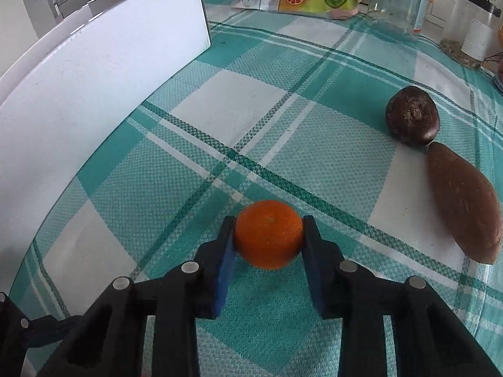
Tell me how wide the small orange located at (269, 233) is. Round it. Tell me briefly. Around 3 cm across.
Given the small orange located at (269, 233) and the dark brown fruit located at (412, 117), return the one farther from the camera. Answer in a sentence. It's the dark brown fruit.
